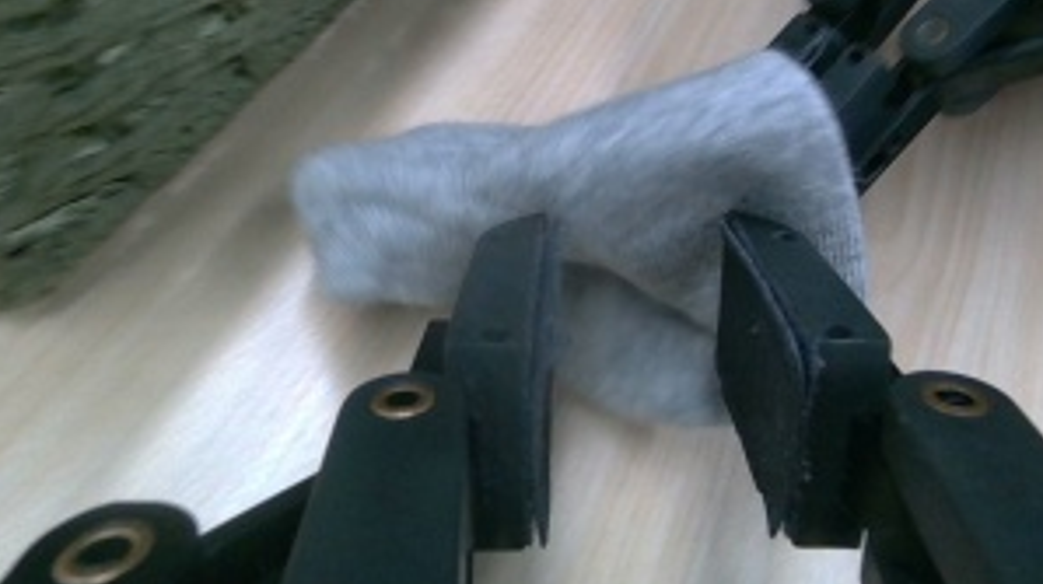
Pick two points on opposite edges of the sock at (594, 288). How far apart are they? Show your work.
True size: about 4.0 cm
Opposite edges: (558, 121), (623, 418)
Size in the image = sqrt((623 - 558)^2 + (418 - 121)^2) = 304 px
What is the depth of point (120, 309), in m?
0.122
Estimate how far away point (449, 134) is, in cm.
10.5
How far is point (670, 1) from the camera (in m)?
0.193
